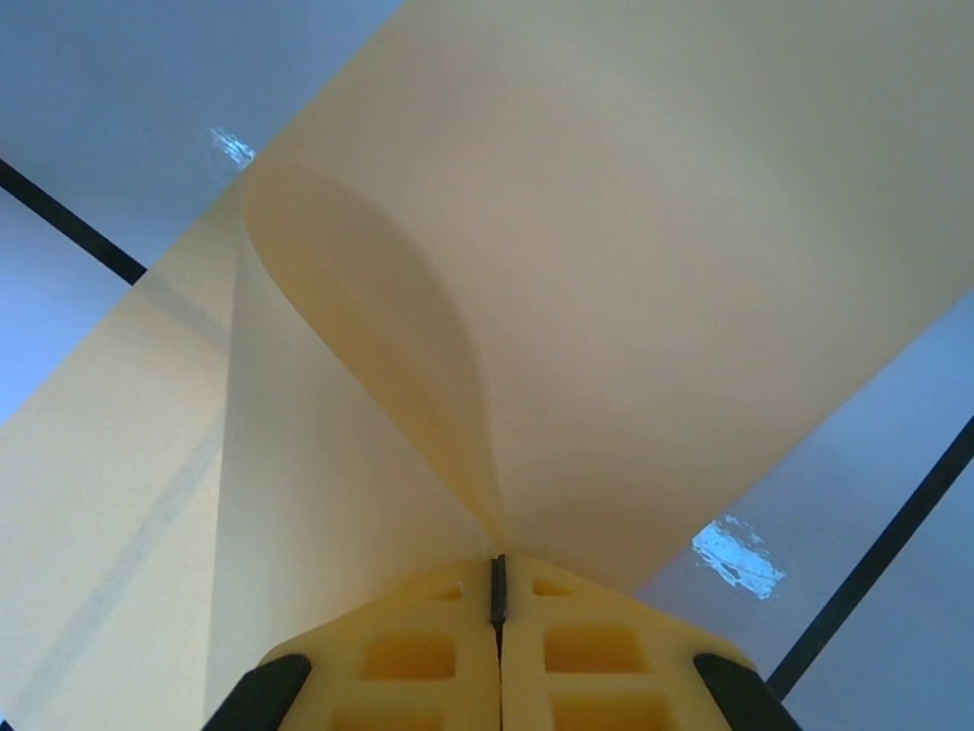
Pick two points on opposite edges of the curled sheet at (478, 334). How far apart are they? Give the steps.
True size ≈ 13.4 cm
Edges: (216, 573), (814, 31)
Size in pixels = √((814 − 216)² + (573 − 31)²) = 807 px
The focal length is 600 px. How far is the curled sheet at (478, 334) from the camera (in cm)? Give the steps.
Depth = focal length × true size / size in pixels = 600 × 13.4 / 807 = 10.0 cm
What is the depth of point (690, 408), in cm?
9.8
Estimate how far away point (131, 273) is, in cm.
10.4
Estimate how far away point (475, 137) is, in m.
0.100
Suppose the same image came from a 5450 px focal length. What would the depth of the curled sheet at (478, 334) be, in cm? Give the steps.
Depth = focal length × true size / size in pixels = 5450 × 13.4 / 807 = 90.5 cm
